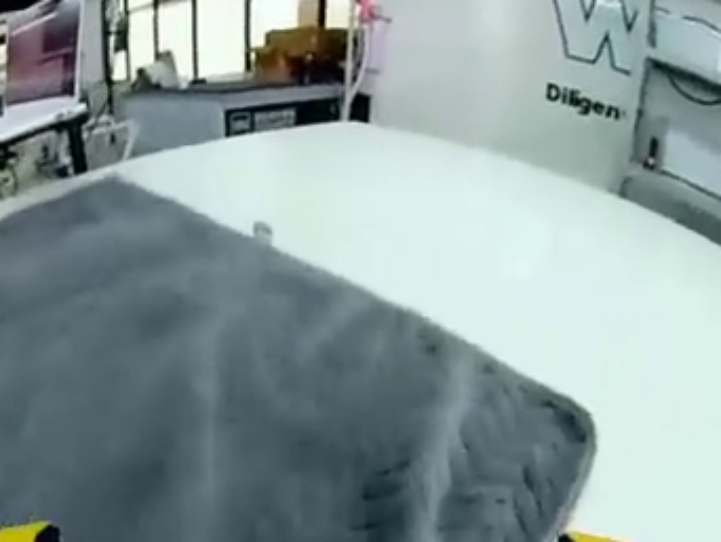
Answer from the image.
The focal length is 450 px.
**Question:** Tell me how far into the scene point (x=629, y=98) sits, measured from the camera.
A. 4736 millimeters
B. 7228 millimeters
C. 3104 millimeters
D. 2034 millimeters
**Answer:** D

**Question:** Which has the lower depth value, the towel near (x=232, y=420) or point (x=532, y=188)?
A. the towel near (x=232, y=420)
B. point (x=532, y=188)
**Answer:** A

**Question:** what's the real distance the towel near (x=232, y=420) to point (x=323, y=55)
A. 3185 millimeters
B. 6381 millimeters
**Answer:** A

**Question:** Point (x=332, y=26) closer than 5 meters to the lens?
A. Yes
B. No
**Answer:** A

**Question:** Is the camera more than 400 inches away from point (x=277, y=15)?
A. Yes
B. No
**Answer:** B

